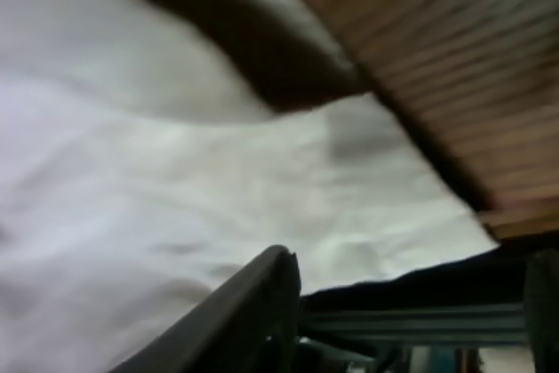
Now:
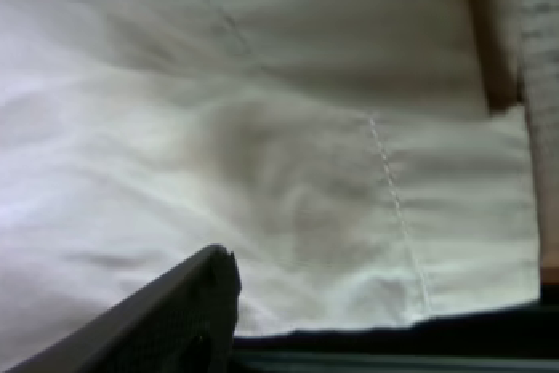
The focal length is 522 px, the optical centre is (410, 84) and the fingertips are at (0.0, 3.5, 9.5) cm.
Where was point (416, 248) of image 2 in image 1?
[362, 216]
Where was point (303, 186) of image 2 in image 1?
[261, 179]
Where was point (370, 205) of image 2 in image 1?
[309, 187]
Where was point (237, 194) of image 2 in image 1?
[226, 191]
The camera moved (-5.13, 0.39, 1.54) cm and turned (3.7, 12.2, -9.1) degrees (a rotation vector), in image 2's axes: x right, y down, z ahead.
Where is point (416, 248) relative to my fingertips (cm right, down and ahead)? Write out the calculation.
In image 1: (362, 216)
Lens distortion: small
Without the rotation = (362, 216) rotated by (-3.7, -12.2, 9.1) degrees = (219, 241)
Parallax in x = 219 - 416 = -197 px
Pixels from centre = 219 - 410 = -191 px
Depth = (focal length * move right - pixels from centre * move ahead) / parallax = (522 * (-5.13) - (-191) * 1.54) / (-197) = (-2677.86 - (-294.14)) / (-197) = -2383.72 / (-197) = 12.1 cm
Right of the camera = (x - centre x) * depth / focal length = (416 - 410) * 12.1 / 522 = 0.1 cm
Down from the camera = (y - centre y) * depth / focal length = (248 - 84) * 12.1 / 522 = 3.8 cm
From the fingertips = (right, down, depth) - fingertips = (0.1, 3.8, 12.1) - (0.0, 3.5, 9.5) = (0.1, 0.3, 2.6) cm
Between the fingers? no
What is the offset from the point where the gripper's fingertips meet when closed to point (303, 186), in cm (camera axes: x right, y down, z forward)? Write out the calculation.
In image 1: (261, 179)
Lens distortion: small
Without the rotation = (261, 179) rotated by (-3.7, -12.2, 9.1) degrees = (110, 188)
Parallax in x = 110 - 303 = -193 px
Pixels from centre = 110 - 410 = -300 px
Depth = (focal length * move right - pixels from centre * move ahead) / parallax = (522 * (-5.13) - (-300) * 1.54) / (-193) = (-2677.86 - (-462)) / (-193) = -2215.86 / (-193) = 11.5 cm
Right of the camera = (x - centre x) * depth / focal length = (303 - 410) * 11.5 / 522 = -2.4 cm
Down from the camera = (y - centre y) * depth / focal length = (186 - 84) * 11.5 / 522 = 2.2 cm
From the fingertips = (right, down, depth) - fingertips = (-2.4, 2.2, 11.5) - (0.0, 3.5, 9.5) = (-2.4, -1.3, 2.0) cm
Between the fingers? no
